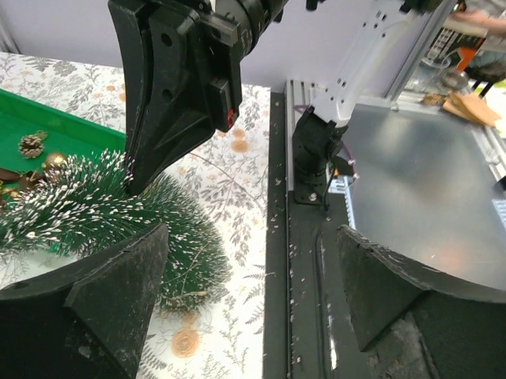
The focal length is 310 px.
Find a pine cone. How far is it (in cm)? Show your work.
Pixel: (32, 144)
Edge pixels: (33, 133), (33, 158)
Apparent span = 158 - 133 = 25 px
Real span ≈ 4.9 cm
Depth = focal length * real span / apparent span = 310 * 4.9 / 25 = 60.8 cm
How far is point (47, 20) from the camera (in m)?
0.746
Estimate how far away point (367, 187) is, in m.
0.661
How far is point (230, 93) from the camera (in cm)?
21.5
